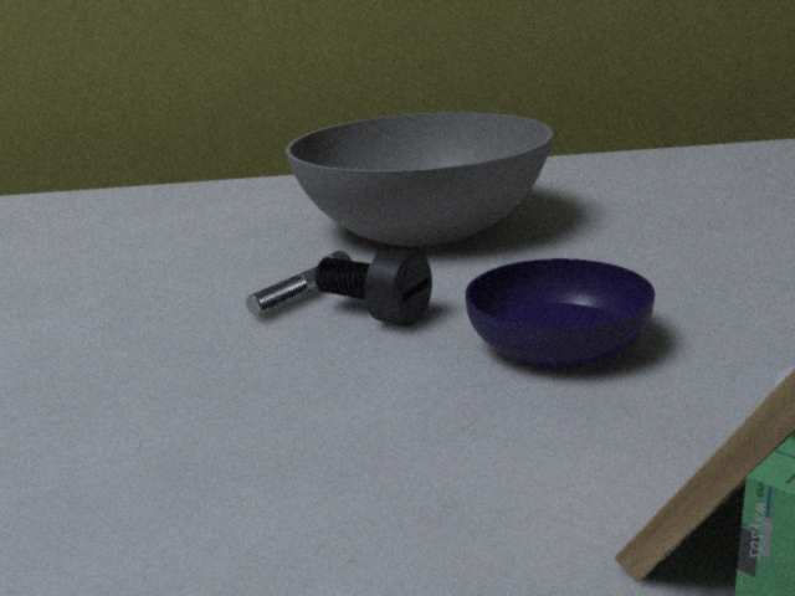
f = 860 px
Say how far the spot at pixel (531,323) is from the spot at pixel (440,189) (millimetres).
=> 115 millimeters.
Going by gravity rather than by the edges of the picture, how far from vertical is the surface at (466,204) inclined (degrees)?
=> 29 deg.
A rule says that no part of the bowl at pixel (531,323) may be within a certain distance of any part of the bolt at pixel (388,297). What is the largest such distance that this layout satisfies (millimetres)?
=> 31 millimeters.
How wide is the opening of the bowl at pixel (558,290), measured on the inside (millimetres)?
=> 83 millimeters.
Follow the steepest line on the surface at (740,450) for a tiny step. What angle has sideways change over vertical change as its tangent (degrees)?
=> 0 deg.
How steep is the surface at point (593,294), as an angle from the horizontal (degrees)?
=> 56 deg.
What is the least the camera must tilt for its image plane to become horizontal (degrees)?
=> 68 deg.
